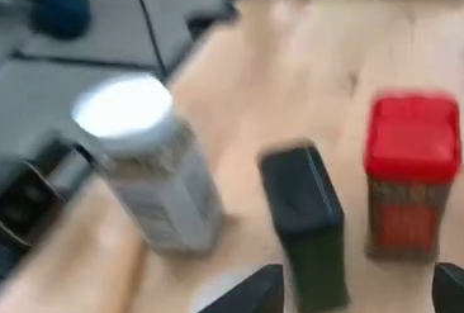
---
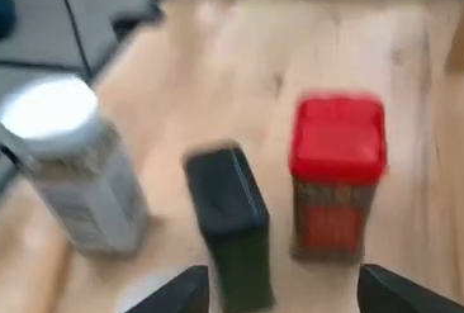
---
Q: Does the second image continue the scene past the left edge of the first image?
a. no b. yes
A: a
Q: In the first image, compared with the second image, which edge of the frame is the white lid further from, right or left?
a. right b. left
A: b
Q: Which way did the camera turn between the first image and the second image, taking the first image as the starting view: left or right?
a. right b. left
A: a
